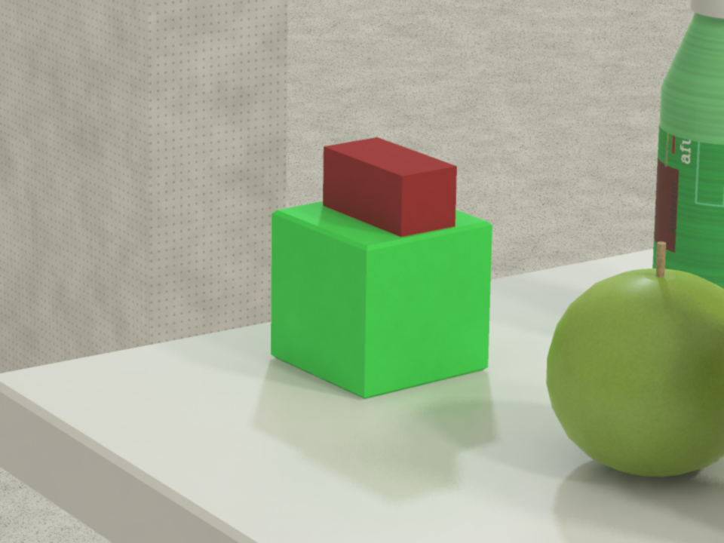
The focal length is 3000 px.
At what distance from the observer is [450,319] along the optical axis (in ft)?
3.134

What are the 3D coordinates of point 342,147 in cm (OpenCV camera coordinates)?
(-0.6, -4.0, 96.3)

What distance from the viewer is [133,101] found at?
3202 millimetres

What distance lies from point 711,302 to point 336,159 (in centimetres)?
15.1

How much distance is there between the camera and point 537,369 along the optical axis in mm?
973

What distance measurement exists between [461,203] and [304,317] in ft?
11.238

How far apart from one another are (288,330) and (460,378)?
0.190 ft

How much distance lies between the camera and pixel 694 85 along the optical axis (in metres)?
0.952

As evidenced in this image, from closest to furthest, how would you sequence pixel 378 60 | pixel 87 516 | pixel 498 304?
1. pixel 87 516
2. pixel 498 304
3. pixel 378 60

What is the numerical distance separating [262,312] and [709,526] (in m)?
2.491

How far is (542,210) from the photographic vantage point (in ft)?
14.266

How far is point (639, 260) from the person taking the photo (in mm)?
1089

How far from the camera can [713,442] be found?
861mm

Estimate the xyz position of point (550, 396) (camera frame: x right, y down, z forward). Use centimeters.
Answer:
(5.5, 3.7, 88.2)

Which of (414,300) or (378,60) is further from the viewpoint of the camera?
(378,60)

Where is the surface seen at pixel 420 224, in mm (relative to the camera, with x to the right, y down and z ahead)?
(18, -15, 941)

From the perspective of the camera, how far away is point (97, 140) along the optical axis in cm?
328.6

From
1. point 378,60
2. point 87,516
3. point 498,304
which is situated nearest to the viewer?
point 87,516

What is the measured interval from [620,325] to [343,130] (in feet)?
12.854

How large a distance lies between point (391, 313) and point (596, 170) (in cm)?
364.7

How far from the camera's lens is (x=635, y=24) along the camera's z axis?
18.161 ft

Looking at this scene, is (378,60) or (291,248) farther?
(378,60)
